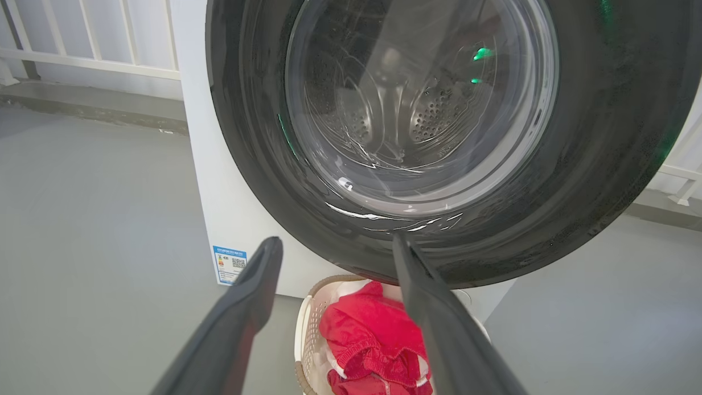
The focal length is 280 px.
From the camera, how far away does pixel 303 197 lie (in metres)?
0.404

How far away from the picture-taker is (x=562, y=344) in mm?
601

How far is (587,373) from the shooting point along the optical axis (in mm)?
548

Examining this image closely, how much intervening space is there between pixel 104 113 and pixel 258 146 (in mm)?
1115

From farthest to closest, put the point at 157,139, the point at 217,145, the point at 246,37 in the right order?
the point at 157,139 → the point at 217,145 → the point at 246,37

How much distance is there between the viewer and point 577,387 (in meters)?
0.522

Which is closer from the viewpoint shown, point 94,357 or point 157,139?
point 94,357

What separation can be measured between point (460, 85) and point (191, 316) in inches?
24.16

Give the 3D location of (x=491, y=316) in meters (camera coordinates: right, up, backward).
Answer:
(0.318, -0.270, -0.634)

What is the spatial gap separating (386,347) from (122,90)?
4.818 feet

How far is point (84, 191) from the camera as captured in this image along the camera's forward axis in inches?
30.12

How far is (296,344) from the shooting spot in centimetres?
37.9

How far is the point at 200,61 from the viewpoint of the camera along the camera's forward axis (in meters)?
0.330

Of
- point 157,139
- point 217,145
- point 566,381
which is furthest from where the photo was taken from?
point 157,139

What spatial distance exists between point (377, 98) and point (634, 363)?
0.788m

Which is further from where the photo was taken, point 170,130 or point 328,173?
point 170,130

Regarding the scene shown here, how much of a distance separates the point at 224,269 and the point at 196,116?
0.316 metres

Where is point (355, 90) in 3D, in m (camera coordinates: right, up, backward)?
(0.006, 0.147, -0.379)

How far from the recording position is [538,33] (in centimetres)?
28.5

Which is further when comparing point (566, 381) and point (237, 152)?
point (566, 381)

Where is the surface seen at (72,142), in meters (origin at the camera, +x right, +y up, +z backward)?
(-1.010, 0.201, -0.948)

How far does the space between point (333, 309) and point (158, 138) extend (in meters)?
1.030

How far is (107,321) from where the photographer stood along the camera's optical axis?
49.1cm
